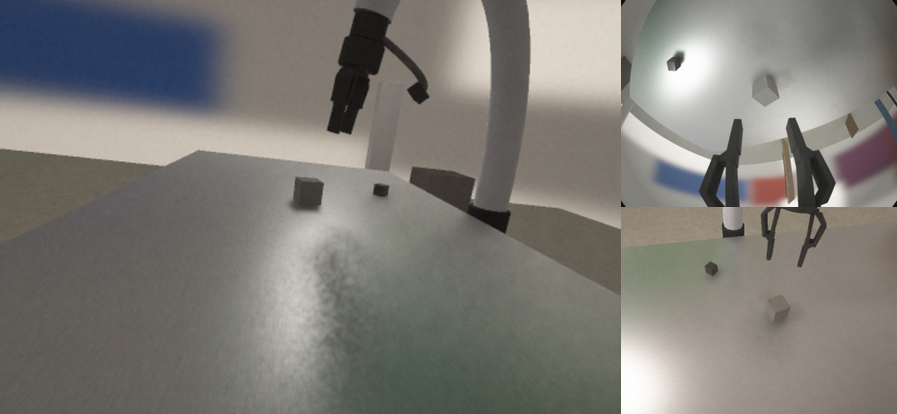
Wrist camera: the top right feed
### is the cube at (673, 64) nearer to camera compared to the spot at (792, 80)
Yes.

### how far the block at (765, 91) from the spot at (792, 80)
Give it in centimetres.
Approximately 9.0 centimetres.

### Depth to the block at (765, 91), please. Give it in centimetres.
Approximately 23.4 centimetres.

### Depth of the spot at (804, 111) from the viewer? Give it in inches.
Approximately 14.5 inches.

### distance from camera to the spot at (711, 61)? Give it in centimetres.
Approximately 22.1 centimetres.

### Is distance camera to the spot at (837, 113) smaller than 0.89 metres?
Yes.

